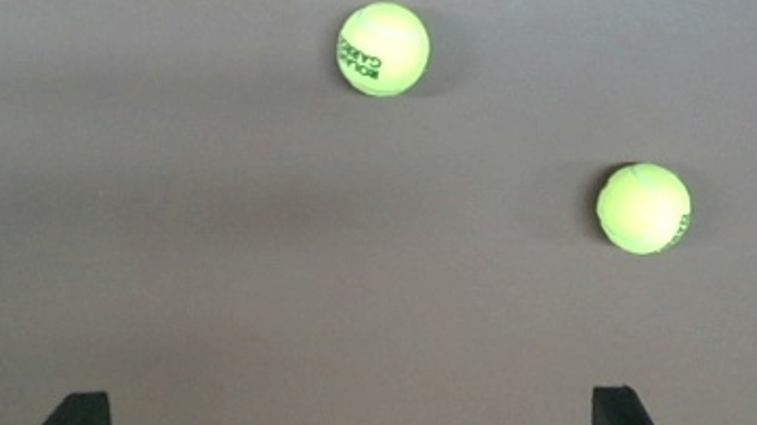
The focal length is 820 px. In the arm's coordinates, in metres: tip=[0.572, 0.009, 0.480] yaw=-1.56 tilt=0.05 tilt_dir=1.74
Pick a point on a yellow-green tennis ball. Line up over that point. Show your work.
Yellow-green tennis ball: at (385, 41)
Where the gripper would land: (416, 105)
Error right in the picture ≈ -0.019 m
Error up in the picture ≈ 0.054 m
Picture right, in the arm's axes = (cos(yaw), sin(yaw)) = (cos(-1.56), sin(-1.56)) = (0.011, -1.000)
Picture up, in the arm's axes = (-sin(yaw), cos(yaw)) = (1.000, 0.011)
Move = error right × picture right + error up × picture up = -0.019 × (0.011, -1.000) + 0.054 × (1.000, 0.011) = (0.054, 0.020) m
Target = tip + move = (0.572, 0.009) + (0.054, 0.020) = (0.626, 0.029) m
Distance to move = √(0.054² + 0.020²) = 0.058 m
Lined up before the move (within 0.02 m)? 0.058 ≥ 0.02, so no
